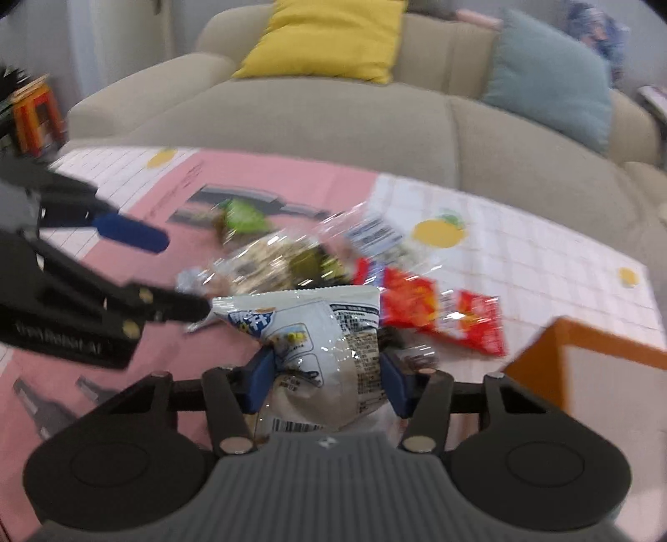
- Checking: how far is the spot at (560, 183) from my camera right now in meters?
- 0.442 m.
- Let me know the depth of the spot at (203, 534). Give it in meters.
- 0.031 m.
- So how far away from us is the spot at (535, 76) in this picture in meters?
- 0.625 m.
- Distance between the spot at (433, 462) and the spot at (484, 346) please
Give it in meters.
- 0.203 m.
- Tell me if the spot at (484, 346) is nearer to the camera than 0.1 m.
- No.
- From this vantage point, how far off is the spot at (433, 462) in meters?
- 0.049 m.
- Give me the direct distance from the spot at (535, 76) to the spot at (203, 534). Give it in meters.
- 1.082 m.
